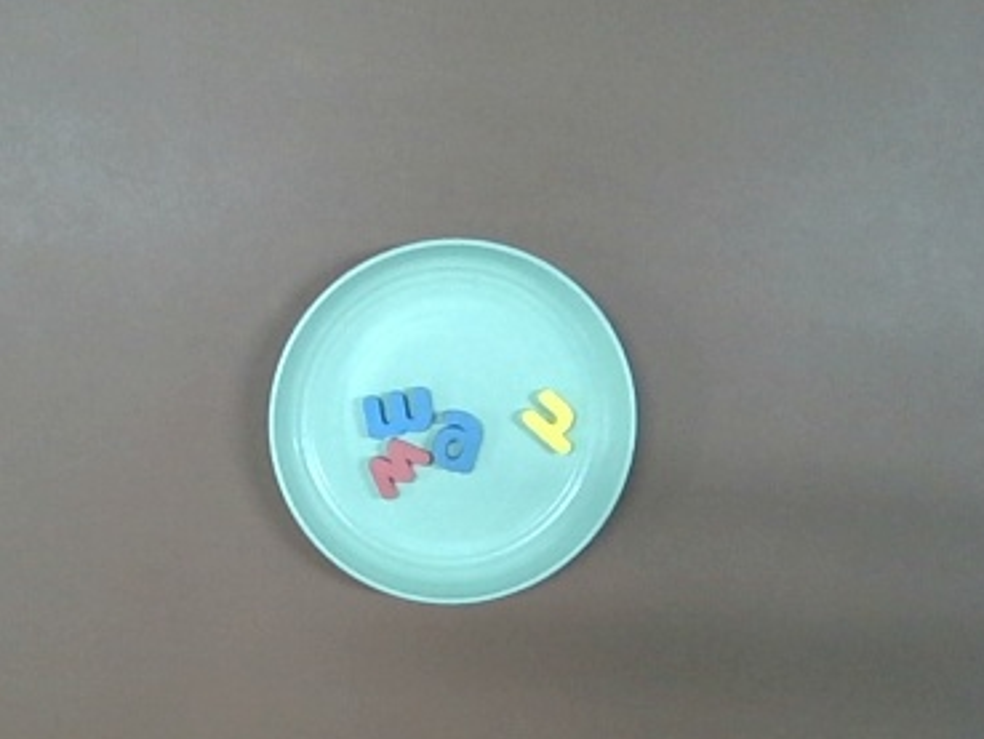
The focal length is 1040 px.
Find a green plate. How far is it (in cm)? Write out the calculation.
Location: (470, 321)
Edge pixels: (270, 421), (636, 421)
Apparent size = 636 - 270 = 366 px
Physical size ≈ 19.8 cm
Depth = focal length × physical size / apparent size = 1040 × 19.8 / 366 = 56.3 cm
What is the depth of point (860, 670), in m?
0.611
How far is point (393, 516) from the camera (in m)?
0.591
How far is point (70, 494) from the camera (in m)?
0.597
